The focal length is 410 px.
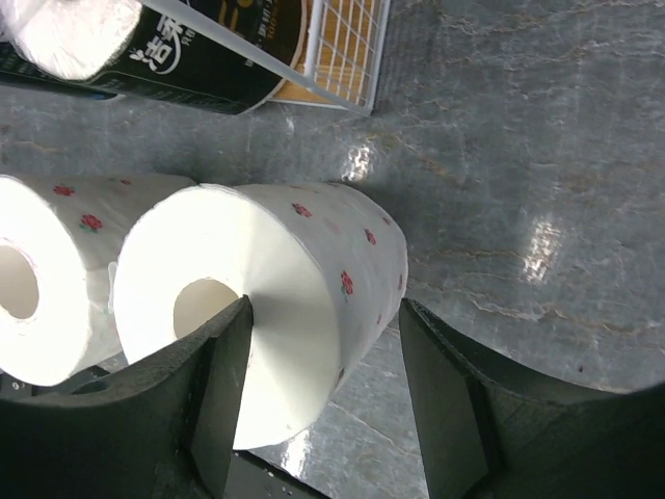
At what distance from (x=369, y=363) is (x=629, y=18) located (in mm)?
224

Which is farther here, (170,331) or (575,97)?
(575,97)

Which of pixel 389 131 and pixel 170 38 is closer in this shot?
pixel 170 38

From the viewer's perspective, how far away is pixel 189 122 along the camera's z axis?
28.4 cm

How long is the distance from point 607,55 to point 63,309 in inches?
11.12

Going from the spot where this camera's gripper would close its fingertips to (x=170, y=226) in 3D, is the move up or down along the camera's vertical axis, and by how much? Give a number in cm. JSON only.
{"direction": "up", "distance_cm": 3.0}

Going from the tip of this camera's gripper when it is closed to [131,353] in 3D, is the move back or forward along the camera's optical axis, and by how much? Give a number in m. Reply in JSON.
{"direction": "forward", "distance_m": 0.025}

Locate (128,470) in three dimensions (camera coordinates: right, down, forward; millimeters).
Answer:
(-31, 33, 61)

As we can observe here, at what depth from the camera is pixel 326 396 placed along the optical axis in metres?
0.143

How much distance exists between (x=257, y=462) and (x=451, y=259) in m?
0.220

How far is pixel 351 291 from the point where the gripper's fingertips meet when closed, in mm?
11

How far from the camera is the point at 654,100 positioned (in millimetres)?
184

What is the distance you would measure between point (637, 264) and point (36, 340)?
30.2 centimetres

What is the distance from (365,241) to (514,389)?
0.120m

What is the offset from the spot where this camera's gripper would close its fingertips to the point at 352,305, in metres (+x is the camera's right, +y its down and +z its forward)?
(0.010, -0.001, 0.000)

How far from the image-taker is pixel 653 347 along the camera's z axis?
201mm

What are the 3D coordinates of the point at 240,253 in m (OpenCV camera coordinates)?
(-0.032, 0.001, 0.145)

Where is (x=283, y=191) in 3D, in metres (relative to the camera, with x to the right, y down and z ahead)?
(-0.019, -0.024, 0.165)

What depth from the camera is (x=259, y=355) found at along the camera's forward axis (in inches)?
5.90

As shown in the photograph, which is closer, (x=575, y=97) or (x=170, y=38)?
(x=170, y=38)

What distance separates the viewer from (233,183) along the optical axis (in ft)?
0.914

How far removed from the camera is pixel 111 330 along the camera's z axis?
20.5 centimetres

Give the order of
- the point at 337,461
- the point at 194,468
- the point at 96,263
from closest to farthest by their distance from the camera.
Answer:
1. the point at 194,468
2. the point at 96,263
3. the point at 337,461

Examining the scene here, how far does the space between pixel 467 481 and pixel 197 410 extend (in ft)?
0.187

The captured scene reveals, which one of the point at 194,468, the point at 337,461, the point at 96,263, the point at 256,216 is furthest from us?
the point at 337,461

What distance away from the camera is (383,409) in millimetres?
264

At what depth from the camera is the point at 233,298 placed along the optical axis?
0.548 feet
